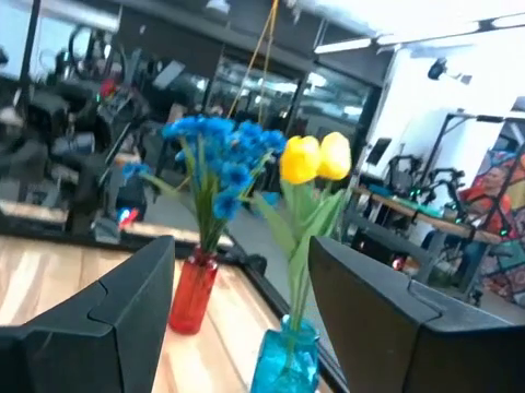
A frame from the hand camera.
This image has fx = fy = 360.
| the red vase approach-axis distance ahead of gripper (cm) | 33.8 |
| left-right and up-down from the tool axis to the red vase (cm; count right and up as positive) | -5.1, -26.5 |
